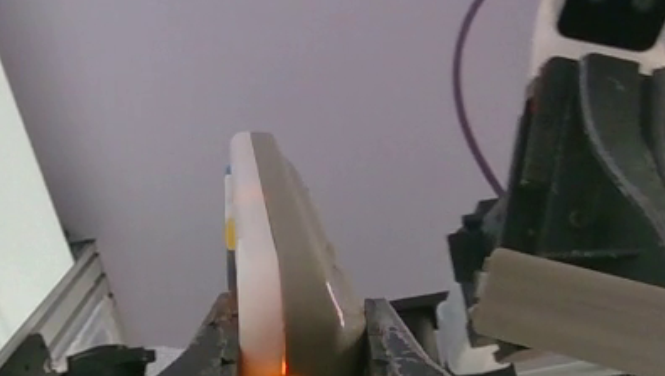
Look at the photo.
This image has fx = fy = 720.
<question>Work out whether the spot at pixel (266, 276) or the spot at pixel (227, 29) is the more distant one.</question>
<answer>the spot at pixel (227, 29)</answer>
<question>From where this photo was taken, how far away is the spot at pixel (187, 136), in millimeters?</question>
<answer>880 mm</answer>
<question>what depth is the spot at pixel (328, 76) at
Give it in millimeters.</question>
<answer>858 mm</answer>
